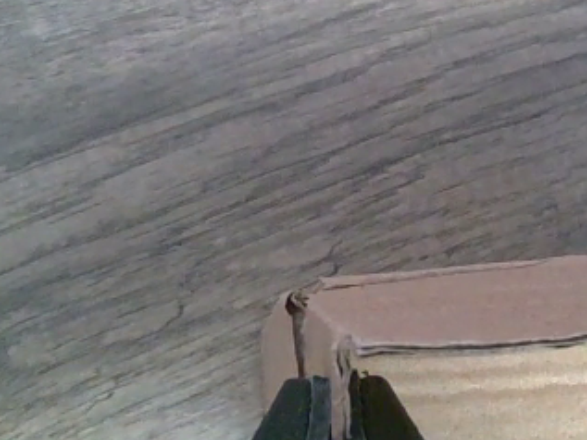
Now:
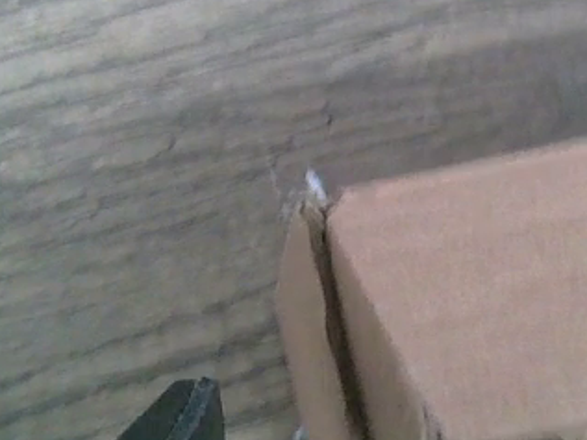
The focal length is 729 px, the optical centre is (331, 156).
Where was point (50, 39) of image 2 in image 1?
[45, 208]
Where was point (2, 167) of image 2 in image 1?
[12, 352]
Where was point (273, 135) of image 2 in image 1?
[281, 290]
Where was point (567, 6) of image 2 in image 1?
[561, 118]
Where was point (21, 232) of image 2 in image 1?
[39, 420]
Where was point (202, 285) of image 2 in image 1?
out of view
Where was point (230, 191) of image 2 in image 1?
[244, 354]
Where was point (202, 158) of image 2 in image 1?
[213, 321]
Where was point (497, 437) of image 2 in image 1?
on the gripper
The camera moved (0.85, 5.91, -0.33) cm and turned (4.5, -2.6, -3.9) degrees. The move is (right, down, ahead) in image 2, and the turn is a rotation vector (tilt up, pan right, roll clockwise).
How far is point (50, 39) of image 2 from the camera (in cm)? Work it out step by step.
Match in image 1: (45, 208)
Lens distortion: small
Without the rotation = (45, 208) rotated by (-4.5, 2.6, 3.9) degrees = (76, 246)
Shift in y = 246 - 39 = 207 px
Pixels from centre = 246 - 156 = 90 px
Depth = (focal length × move down - pixels from centre × move ahead) / shift = (729 × 5.91 - 90 × (-0.33)) / 207 = (4308.39 - (-29.7)) / 207 = 4338.09 / 207 = 21.0 cm
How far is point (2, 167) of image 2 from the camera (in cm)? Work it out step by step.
Match in image 1: (12, 352)
Lens distortion: small
Without the rotation = (12, 352) rotated by (-4.5, 2.6, 3.9) degrees = (29, 389)
Shift in y = 389 - 167 = 222 px
Pixels from centre = 389 - 156 = 233 px
Depth = (focal length × move down - pixels from centre × move ahead) / shift = (729 × 5.91 - 233 × (-0.33)) / 222 = (4308.39 - (-76.89)) / 222 = 4385.28 / 222 = 19.8 cm
